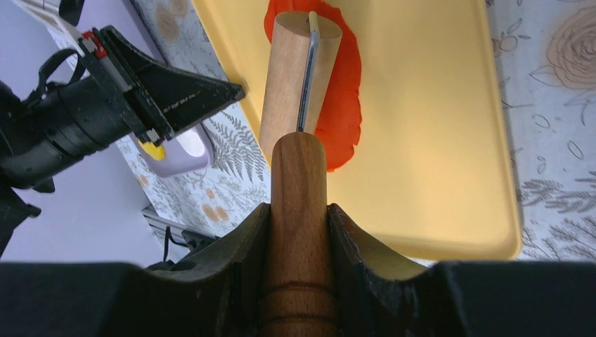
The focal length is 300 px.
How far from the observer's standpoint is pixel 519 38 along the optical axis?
0.535 feet

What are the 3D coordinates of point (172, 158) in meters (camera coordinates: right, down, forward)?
(-0.207, -0.022, 0.490)

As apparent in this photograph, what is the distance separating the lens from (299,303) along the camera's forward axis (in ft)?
0.316

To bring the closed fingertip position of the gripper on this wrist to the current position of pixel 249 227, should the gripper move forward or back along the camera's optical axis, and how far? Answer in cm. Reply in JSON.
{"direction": "back", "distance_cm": 4.1}

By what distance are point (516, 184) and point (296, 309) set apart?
184 millimetres

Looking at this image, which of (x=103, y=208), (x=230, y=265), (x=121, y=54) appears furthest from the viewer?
(x=103, y=208)

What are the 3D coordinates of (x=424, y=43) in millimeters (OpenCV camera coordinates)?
(78, -81, 191)

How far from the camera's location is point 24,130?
9.11 inches

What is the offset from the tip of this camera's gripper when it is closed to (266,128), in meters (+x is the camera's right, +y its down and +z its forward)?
(-0.023, -0.048, 0.060)

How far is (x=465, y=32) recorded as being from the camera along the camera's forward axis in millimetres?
175

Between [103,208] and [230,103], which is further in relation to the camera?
[103,208]

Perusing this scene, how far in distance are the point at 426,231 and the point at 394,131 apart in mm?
96

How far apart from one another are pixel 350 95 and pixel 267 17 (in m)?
0.095

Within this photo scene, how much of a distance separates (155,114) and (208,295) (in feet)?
0.810

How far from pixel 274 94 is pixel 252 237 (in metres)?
0.115

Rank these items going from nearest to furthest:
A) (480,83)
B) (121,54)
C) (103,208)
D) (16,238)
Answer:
(480,83) < (121,54) < (16,238) < (103,208)

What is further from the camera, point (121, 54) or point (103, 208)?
point (103, 208)

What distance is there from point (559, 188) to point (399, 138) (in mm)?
104

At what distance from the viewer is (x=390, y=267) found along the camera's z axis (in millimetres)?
72

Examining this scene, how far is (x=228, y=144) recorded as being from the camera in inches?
15.19

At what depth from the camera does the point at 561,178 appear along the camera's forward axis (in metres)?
0.185

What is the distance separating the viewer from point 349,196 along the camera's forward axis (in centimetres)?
30.0

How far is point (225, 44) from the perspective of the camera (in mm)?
297

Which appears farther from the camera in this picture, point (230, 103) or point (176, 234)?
point (176, 234)

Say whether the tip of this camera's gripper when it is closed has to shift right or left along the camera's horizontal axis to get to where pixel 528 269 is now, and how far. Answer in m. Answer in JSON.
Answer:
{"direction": "right", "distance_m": 0.026}

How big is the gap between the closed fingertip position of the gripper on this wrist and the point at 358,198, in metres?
0.155

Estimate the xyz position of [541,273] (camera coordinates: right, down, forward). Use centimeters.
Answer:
(2.7, 1.1, 3.3)
